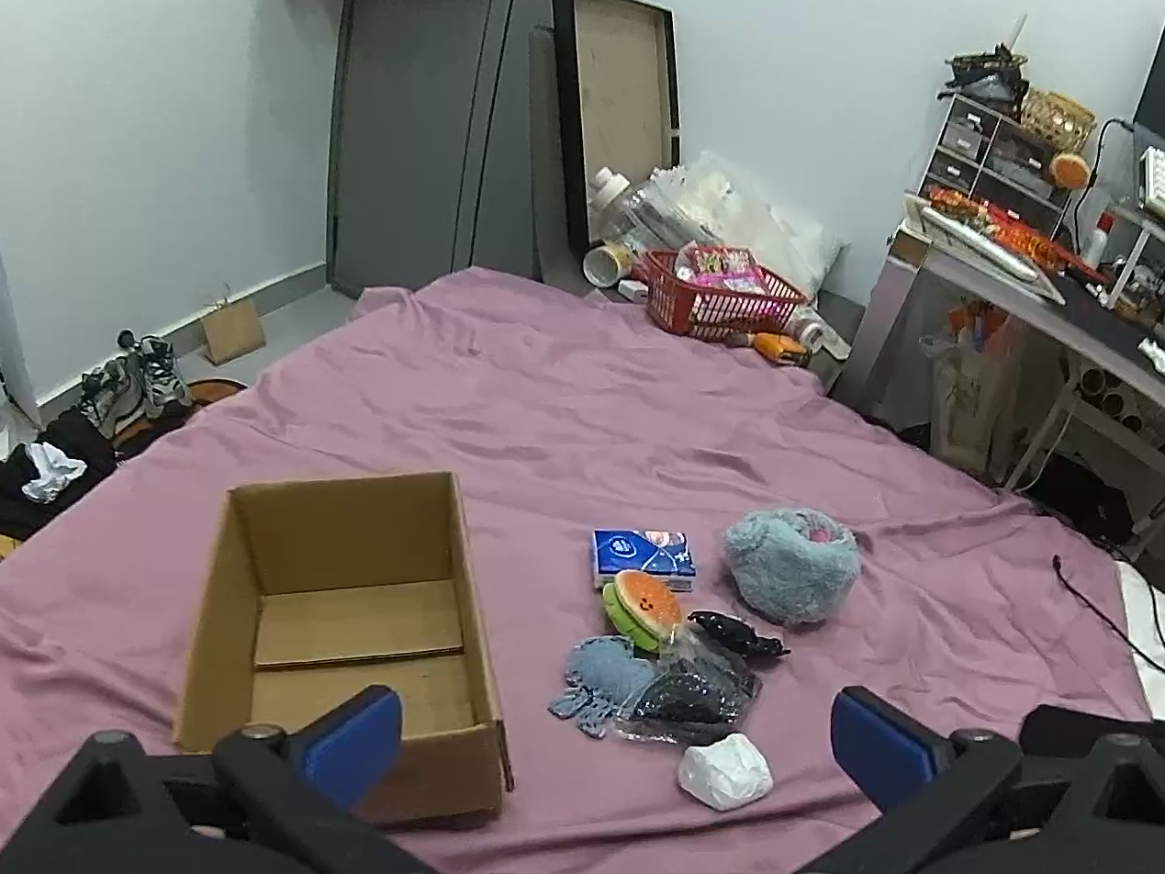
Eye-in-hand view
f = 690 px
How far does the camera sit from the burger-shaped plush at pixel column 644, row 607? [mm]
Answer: 437 millimetres
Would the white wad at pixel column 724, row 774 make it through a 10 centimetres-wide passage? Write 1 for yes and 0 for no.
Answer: 1
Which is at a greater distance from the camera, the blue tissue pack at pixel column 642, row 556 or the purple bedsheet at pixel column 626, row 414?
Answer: the purple bedsheet
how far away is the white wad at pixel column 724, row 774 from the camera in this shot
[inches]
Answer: 14.2 inches
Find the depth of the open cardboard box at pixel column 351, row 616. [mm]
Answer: 432 millimetres
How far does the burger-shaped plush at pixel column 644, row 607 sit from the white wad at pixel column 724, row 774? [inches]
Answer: 4.8 inches
